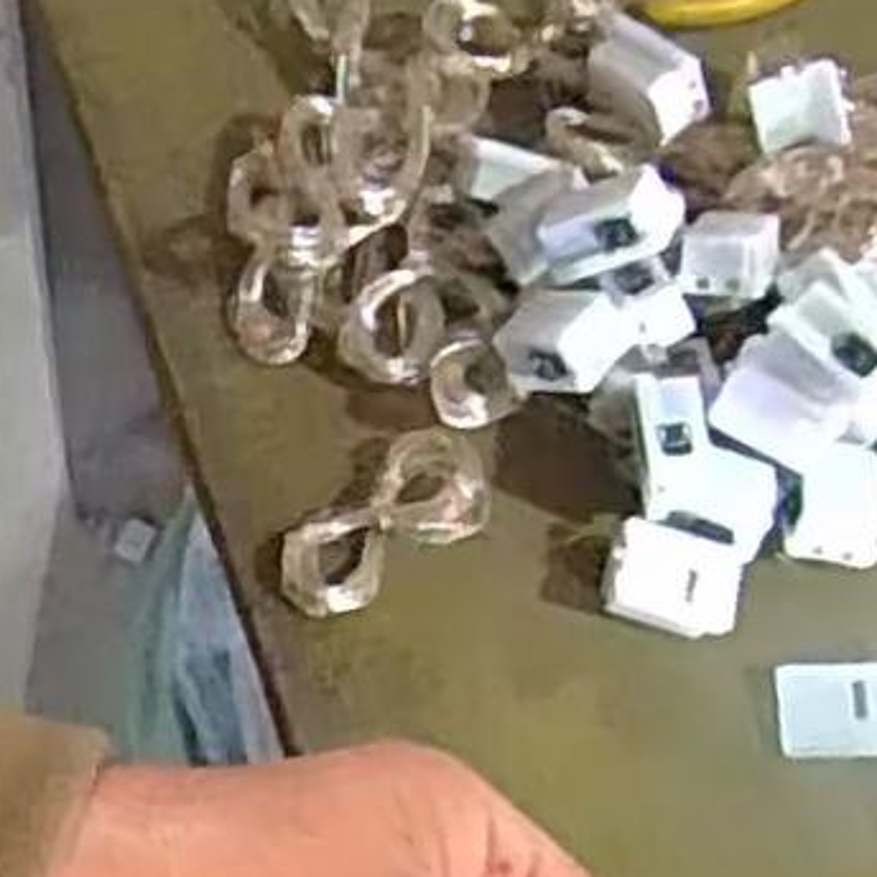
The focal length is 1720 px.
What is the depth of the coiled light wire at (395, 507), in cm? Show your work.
Edges: (278, 589), (484, 456)
Real span ≈ 5.3 cm
Apparent span = sqrt((484 - 278)^2 + (589 - 456)^2) = 245 px
Distance = focal length * real span / apparent span = 1720 * 5.3 / 245 = 37.2 cm
